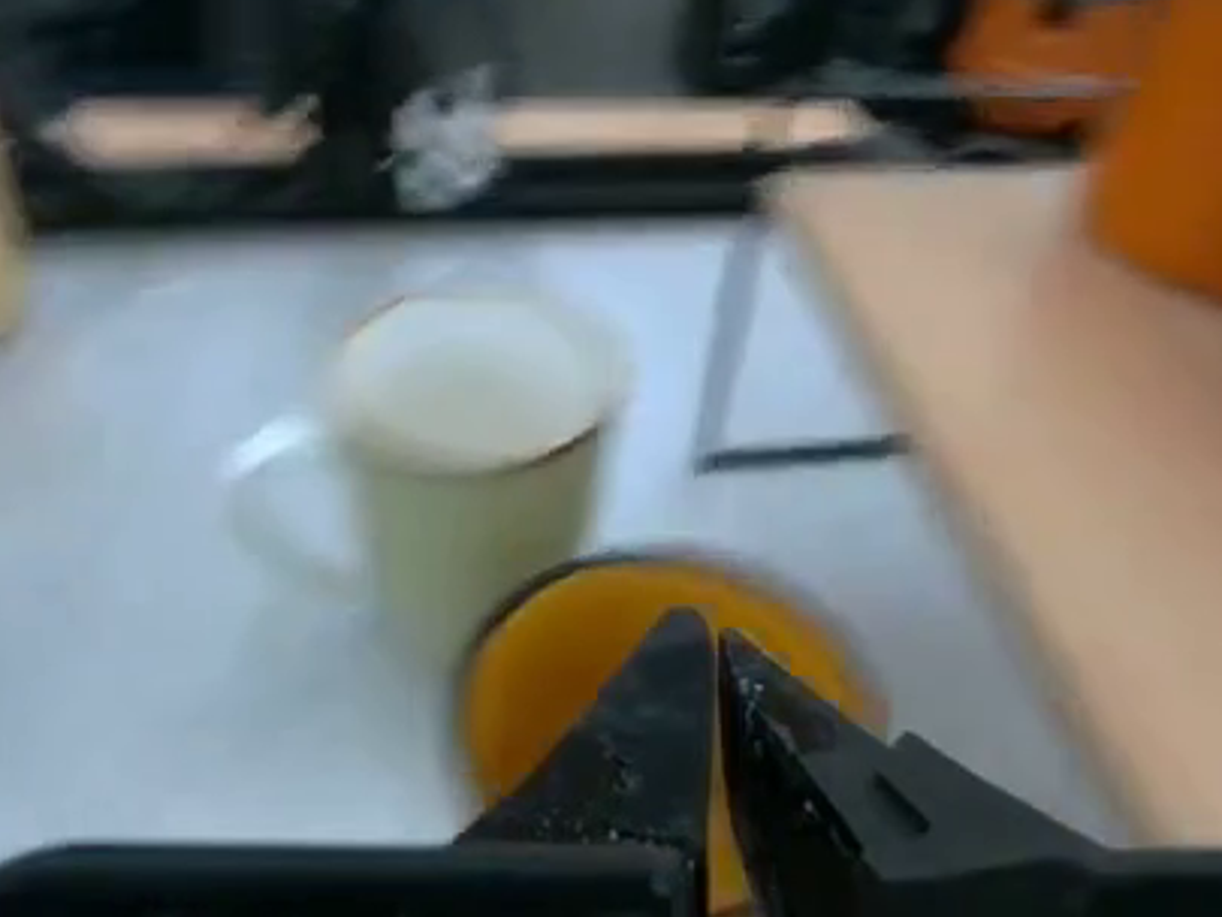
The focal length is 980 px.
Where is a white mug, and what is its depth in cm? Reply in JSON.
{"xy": [481, 381], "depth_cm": 30.4}
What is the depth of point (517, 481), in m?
0.29
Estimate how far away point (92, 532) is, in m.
0.40
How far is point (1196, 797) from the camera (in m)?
0.18
